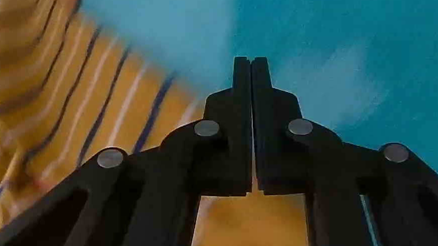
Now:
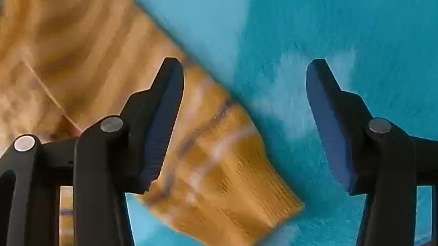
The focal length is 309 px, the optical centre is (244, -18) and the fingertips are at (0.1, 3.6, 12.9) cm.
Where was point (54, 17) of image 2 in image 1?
[7, 53]
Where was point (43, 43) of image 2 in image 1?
out of view
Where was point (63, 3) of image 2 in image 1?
[17, 37]
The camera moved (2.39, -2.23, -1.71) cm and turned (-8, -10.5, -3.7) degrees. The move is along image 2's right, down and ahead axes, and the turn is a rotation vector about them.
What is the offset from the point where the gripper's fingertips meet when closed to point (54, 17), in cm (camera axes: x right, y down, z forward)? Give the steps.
Match in image 1: (7, 53)
Lens distortion: too large to triangulate
Depth by eye ~ 27.6 cm
Right of the camera ~ -19.9 cm
Down from the camera ~ 3.6 cm
From the fingertips = (right, down, depth) - fingertips = (-19.9, 3.6, 27.6) - (0.1, 3.6, 12.9) = (-20.0, 0.0, 14.7) cm
Would closing now pinch that exact spot? no
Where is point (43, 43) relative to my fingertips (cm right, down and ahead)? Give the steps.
Match in image 1: out of view, so can't triangulate
Depth by eye ~ 25.3 cm
Right of the camera ~ -19.8 cm
Down from the camera ~ 6.0 cm
From the fingertips = (right, down, depth) - fingertips = (-19.8, 6.0, 25.3) - (0.1, 3.6, 12.9) = (-19.9, 2.4, 12.4) cm
Would closing now pinch that exact spot? no
